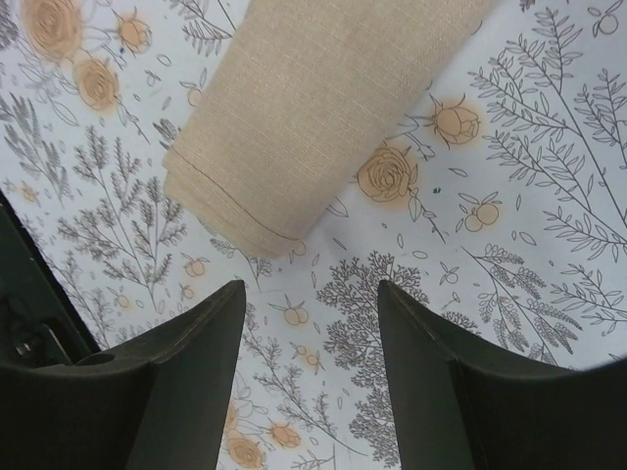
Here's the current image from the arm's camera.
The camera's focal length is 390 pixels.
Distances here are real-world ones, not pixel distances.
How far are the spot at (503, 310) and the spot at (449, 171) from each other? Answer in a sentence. As the crow flies, the spot at (503, 310) to the spot at (449, 171) is 76 millimeters.
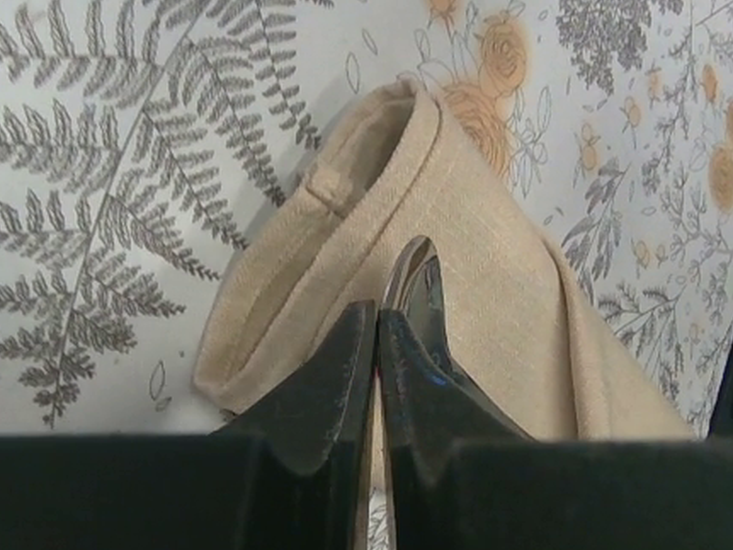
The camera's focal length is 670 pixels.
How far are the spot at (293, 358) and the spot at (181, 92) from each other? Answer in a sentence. As the crow flies, the spot at (293, 358) to the spot at (181, 92) is 75 millimeters.
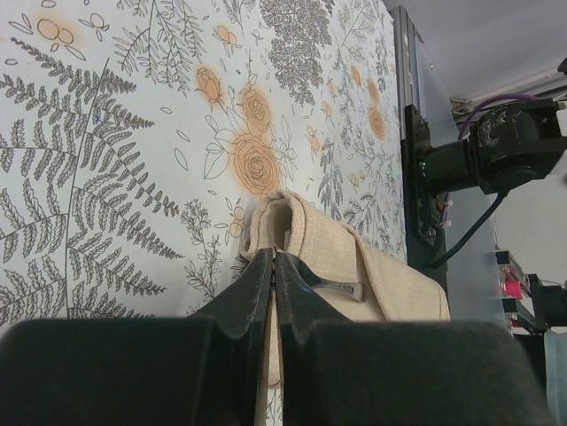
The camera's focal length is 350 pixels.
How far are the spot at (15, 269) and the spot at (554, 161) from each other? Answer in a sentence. As the crow flies, the spot at (15, 269) to the spot at (554, 161) is 454 millimeters.
